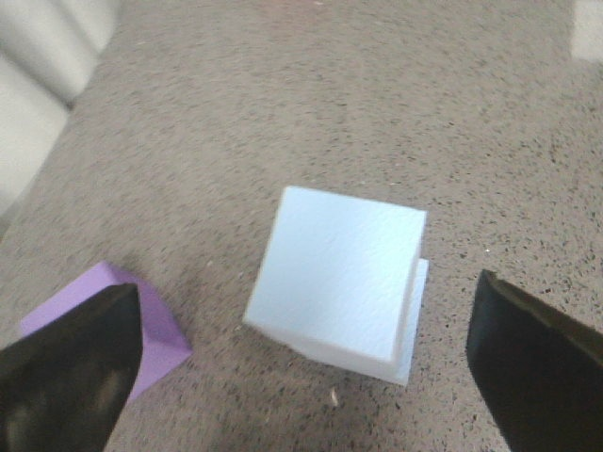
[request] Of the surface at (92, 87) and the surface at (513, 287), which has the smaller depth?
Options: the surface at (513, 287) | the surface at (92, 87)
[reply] the surface at (513, 287)
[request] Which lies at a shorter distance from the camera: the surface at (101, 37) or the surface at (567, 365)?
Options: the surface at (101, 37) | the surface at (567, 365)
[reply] the surface at (567, 365)
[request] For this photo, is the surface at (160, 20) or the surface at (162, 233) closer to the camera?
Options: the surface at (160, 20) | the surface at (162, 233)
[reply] the surface at (162, 233)
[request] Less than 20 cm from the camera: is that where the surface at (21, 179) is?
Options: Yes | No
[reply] No
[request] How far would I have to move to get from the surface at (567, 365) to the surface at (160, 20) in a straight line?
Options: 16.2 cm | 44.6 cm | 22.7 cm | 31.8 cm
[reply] 44.6 cm
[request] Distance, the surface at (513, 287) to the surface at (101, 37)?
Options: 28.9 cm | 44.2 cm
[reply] 44.2 cm
